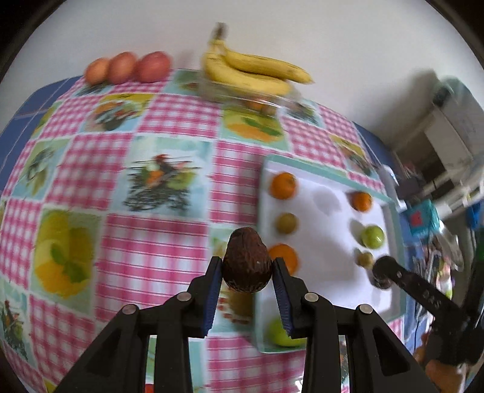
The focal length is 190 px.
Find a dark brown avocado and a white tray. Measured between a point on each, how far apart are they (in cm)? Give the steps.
Dark brown avocado: pixel (246, 264), depth ≈ 10.7 cm
White tray: pixel (327, 290), depth ≈ 20.8 cm
Difference across the image ≈ 12.6 cm
Depth difference = 20.8 − 10.7 = 10.1 cm
Straight-line distance = √(difference across the image² + depth difference²) = √(12.6² + 10.1²) = 16.1 cm
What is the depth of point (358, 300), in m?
0.215
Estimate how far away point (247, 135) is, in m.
0.269
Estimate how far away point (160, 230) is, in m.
0.185
